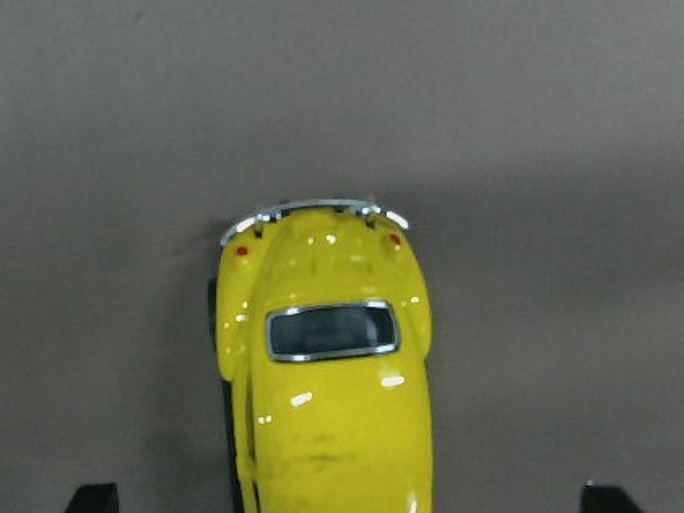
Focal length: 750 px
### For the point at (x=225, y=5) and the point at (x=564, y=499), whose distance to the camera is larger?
point at (x=564, y=499)

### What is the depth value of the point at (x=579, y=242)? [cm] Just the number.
18.8

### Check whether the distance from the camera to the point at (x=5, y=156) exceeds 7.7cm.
yes

